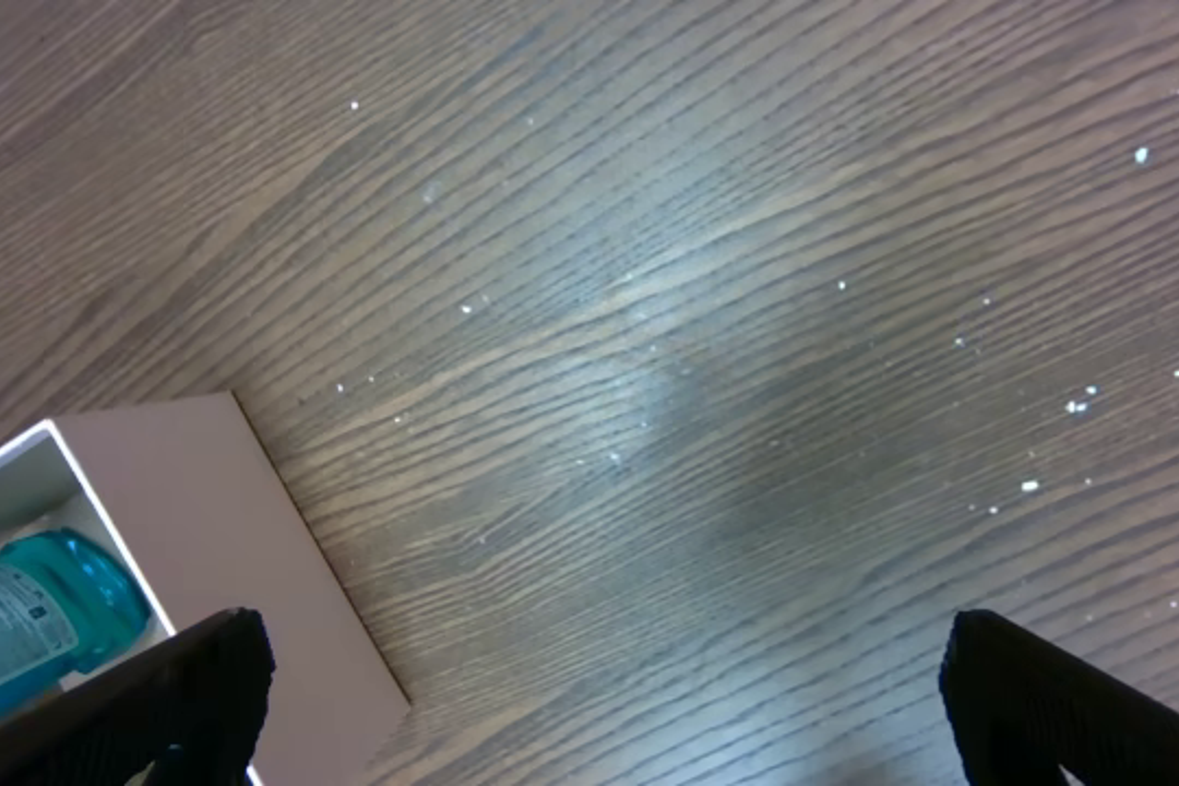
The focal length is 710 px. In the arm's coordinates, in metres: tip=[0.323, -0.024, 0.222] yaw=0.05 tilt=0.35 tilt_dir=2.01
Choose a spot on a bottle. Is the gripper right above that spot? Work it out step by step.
Bottle: pixel (22, 621)
Going straight down, the gripper lands at: (669, 415)
Offset right in the image ≈ -0.292 m
Offset up in the image ≈ -0.098 m
Image right, in the arm's axes = (cos(yaw), sin(yaw)) = (cos(0.05), sin(0.05)) = (0.999, 0.050)
Image up, in the arm's axes = (-sin(yaw), cos(yaw)) = (-0.050, 0.999)
Move = offset right × image right + offset up × image up = -0.292 × (0.999, 0.050) + (-0.098) × (-0.050, 0.999) = (-0.287, -0.113) m
Target = tip + move = (0.323, -0.024) + (-0.287, -0.113) = (0.036, -0.137) m
Length of the move = √((-0.287)² + (-0.113)²) = 0.308 m
Lined up (within 0.02 m)? 0.308 ≥ 0.02, so no
